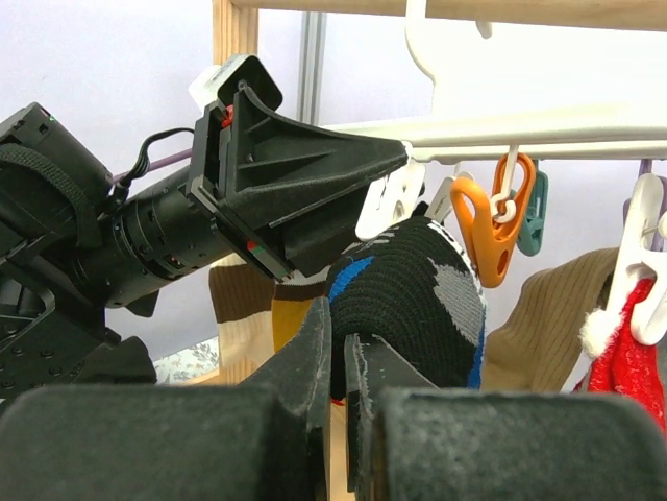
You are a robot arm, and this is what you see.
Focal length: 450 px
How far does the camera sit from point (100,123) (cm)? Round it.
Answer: approx. 59 centimeters
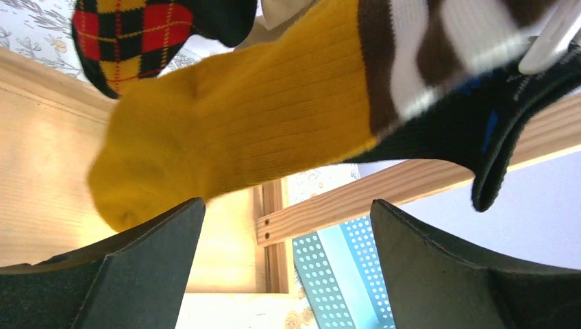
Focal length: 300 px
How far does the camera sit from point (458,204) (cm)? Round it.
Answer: approx. 75 centimeters
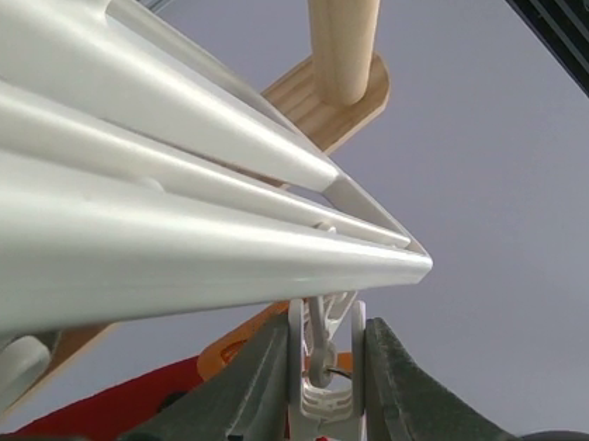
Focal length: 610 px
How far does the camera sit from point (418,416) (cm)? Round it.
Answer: approx. 8 centimeters
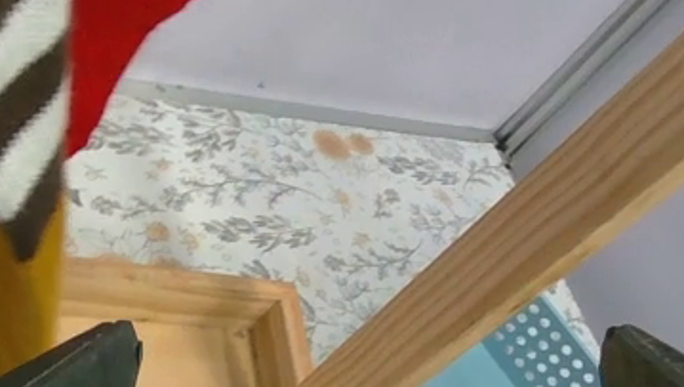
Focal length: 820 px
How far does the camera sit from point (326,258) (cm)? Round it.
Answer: approx. 71 centimeters
